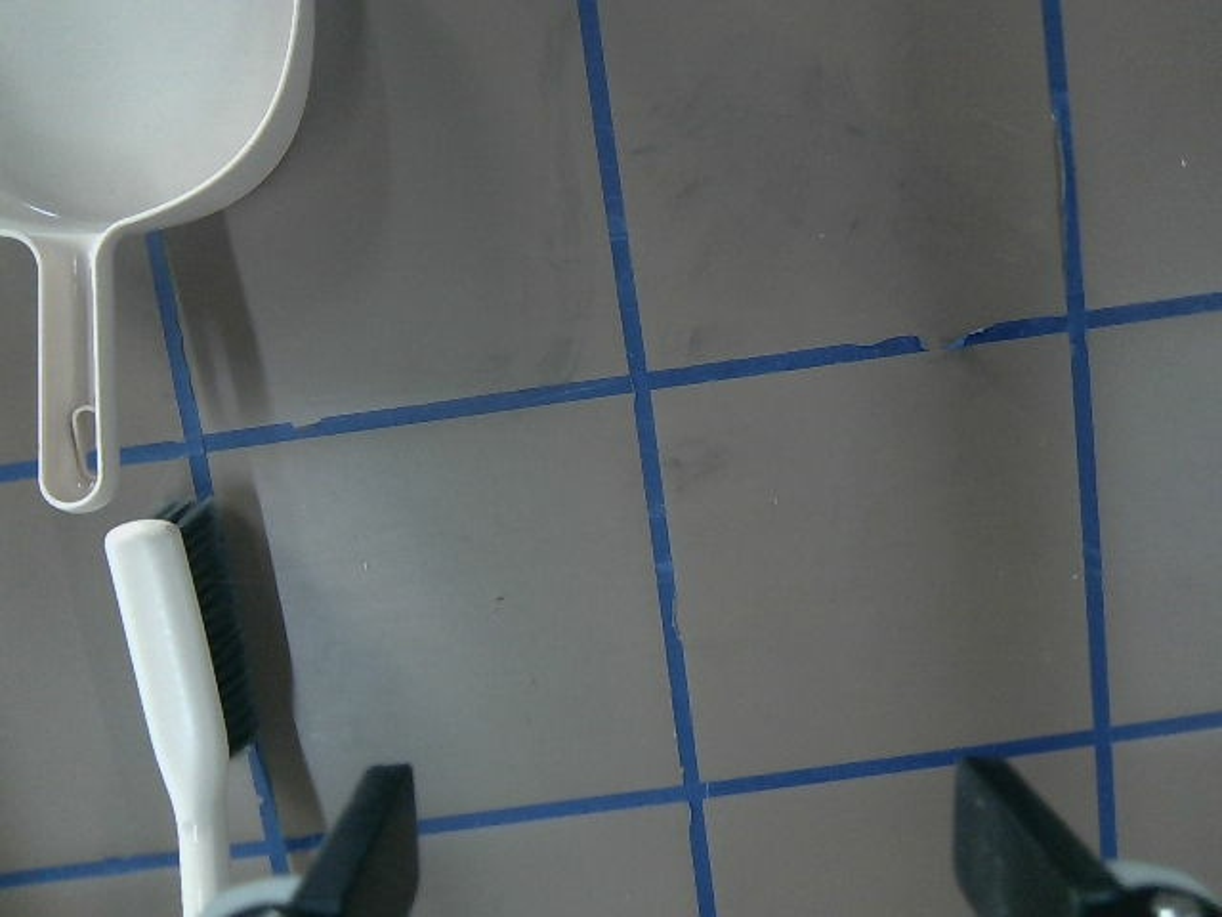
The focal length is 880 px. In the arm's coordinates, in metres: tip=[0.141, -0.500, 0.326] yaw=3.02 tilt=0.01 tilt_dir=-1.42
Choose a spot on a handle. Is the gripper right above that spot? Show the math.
Handle: pixel (79, 430)
Spot straight below the gripper: (641, 515)
Error right in the picture ≈ -0.270 m
Error up in the picture ≈ 0.054 m
Picture right, in the arm's axes = (cos(yaw), sin(yaw)) = (cos(3.02), sin(3.02)) = (-0.993, 0.121)
Picture up, in the arm's axes = (-sin(yaw), cos(yaw)) = (-0.121, -0.993)
Move = error right × picture right + error up × picture up = -0.270 × (-0.993, 0.121) + 0.054 × (-0.121, -0.993) = (0.262, -0.086) m
Target = tip + move = (0.141, -0.500) + (0.262, -0.086) = (0.403, -0.586) m
Length of the move = √(0.262² + (-0.086)²) = 0.276 m
Lined up (within 0.02 m)? 0.276 ≥ 0.02, so no
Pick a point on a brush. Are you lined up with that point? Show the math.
Brush: pixel (167, 562)
Spot straight below the gripper: (641, 515)
Error right in the picture ≈ -0.235 m
Error up in the picture ≈ -0.013 m
Picture right, in the arm's axes = (cos(yaw), sin(yaw)) = (cos(3.02), sin(3.02)) = (-0.993, 0.121)
Picture up, in the arm's axes = (-sin(yaw), cos(yaw)) = (-0.121, -0.993)
Move = error right × picture right + error up × picture up = -0.235 × (-0.993, 0.121) + (-0.013) × (-0.121, -0.993) = (0.235, -0.016) m
Target = tip + move = (0.141, -0.500) + (0.235, -0.016) = (0.376, -0.516) m
Length of the move = √(0.235² + (-0.016)²) = 0.236 m
Lined up (within 0.02 m)? 0.236 ≥ 0.02, so no
